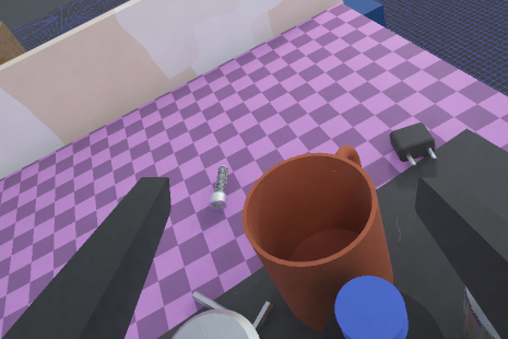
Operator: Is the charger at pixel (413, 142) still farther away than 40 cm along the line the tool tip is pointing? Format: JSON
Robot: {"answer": false}
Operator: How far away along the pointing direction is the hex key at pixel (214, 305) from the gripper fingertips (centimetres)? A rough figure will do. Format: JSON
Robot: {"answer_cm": 18}
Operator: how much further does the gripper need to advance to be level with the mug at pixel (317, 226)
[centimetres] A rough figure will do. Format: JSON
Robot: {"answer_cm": 22}
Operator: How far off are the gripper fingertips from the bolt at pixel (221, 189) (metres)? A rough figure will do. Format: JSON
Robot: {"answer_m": 0.33}
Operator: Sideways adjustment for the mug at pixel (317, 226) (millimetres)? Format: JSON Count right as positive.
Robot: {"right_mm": 45}
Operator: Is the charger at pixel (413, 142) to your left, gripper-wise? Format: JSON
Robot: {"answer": false}
